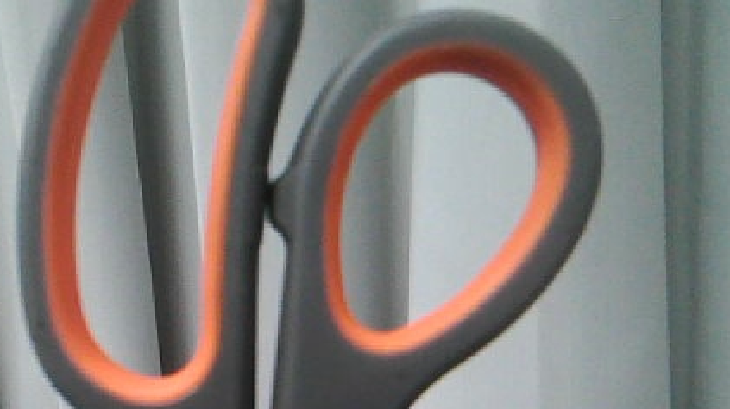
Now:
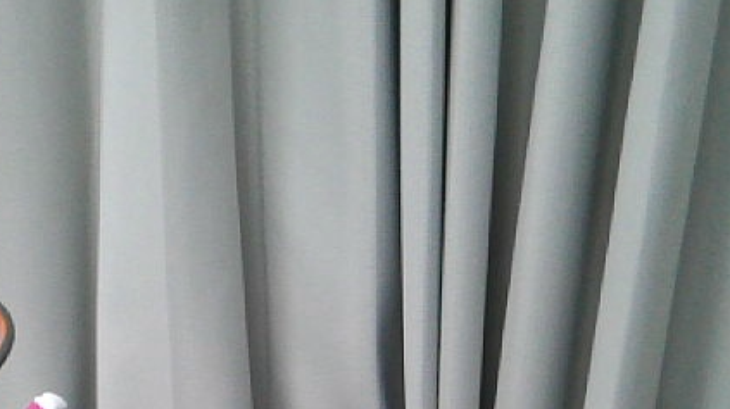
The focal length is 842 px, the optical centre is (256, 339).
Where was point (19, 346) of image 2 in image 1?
hidden
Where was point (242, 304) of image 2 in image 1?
[667, 357]
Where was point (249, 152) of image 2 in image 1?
[689, 90]
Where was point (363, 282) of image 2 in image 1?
out of view
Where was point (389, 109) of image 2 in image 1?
out of view
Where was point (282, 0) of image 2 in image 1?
out of view
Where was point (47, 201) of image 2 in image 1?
hidden
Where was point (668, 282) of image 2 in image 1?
out of view
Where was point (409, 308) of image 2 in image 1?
out of view
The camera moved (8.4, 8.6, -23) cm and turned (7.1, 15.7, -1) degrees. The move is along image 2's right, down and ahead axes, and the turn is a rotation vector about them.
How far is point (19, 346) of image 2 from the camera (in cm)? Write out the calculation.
Match in image 1: hidden, so can't triangulate
Estimated depth: about 68.4 cm
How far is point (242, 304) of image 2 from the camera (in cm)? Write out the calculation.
Match in image 1: (667, 357)
Lens distortion: small
Corrected for the turn = (667, 357) rotated by (-7.1, -15.7, 1) degrees = (411, 461)
Parallax in x = 411 - 242 = 169 px
Pixels from centre = 411 - 256 = 155 px
Depth = (focal length * move right - pixels from centre * move ahead) / parallax = (842 * 8.4 - 155 * (-23)) / 169 = (7072.8 - (-3565)) / 169 = 10637.8 / 169 = 62.9 cm
